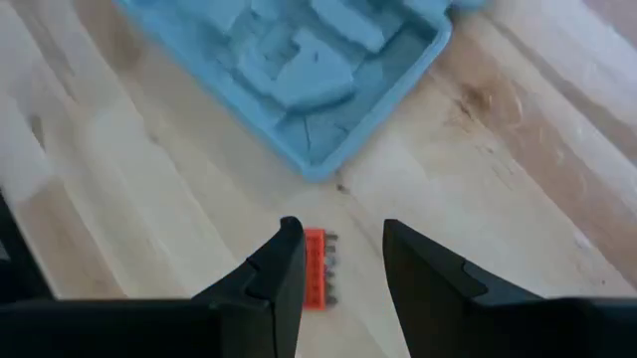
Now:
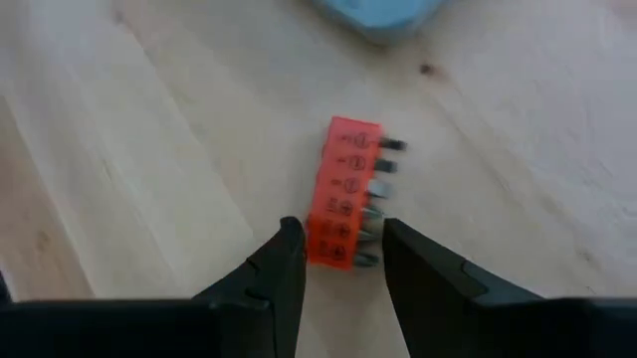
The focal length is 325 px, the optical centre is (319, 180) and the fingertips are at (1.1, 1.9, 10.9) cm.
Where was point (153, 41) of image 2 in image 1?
[180, 159]
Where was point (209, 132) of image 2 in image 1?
[220, 219]
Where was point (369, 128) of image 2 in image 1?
[319, 232]
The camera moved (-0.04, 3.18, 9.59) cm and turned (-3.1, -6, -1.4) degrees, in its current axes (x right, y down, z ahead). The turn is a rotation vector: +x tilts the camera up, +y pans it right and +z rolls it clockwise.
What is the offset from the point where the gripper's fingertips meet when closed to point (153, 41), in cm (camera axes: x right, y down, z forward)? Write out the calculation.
Match in image 1: (180, 159)
Lens distortion: small
Without the rotation = (180, 159) rotated by (3.1, 6, 1.4) degrees = (219, 140)
Disparity in y = 140 - 41 = 99 px
Pixels from centre = 140 - 180 = -40 px
Depth = (focal length * move down - pixels from centre * move ahead) / disparity = (325 * 3.18 - (-40) * 9.59) / 99 = (1033.5 - (-383.6)) / 99 = 1417.1 / 99 = 14.3 cm
Right of the camera = (x - centre x) * depth / focal length = (153 - 319) * 14.3 / 325 = -7.3 cm
Down from the camera = (y - centre y) * depth / focal length = (41 - 180) * 14.3 / 325 = -6.1 cm
Offset = (right, down, depth) - fingertips = (-7.3, -6.1, 14.3) - (1.1, 1.9, 10.9) = (-8.4, -8.0, 3.4) cm
Would the fingertips close on that exact spot? no
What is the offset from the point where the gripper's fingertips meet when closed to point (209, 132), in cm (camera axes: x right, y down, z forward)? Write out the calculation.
Match in image 1: (220, 219)
Lens distortion: small
Without the rotation = (220, 219) rotated by (3.1, 6, 1.4) degrees = (256, 199)
Disparity in y = 199 - 132 = 67 px
Pixels from centre = 199 - 180 = 19 px
Depth = (focal length * move down - pixels from centre * move ahead) / disparity = (325 * 3.18 - 19 * 9.59) / 67 = (1033.5 - 182.21) / 67 = 851.29 / 67 = 12.7 cm
Right of the camera = (x - centre x) * depth / focal length = (209 - 319) * 12.7 / 325 = -4.3 cm
Down from the camera = (y - centre y) * depth / focal length = (132 - 180) * 12.7 / 325 = -1.9 cm
Offset = (right, down, depth) - fingertips = (-4.3, -1.9, 12.7) - (1.1, 1.9, 10.9) = (-5.4, -3.8, 1.8) cm
Would the fingertips close on that exact spot? no
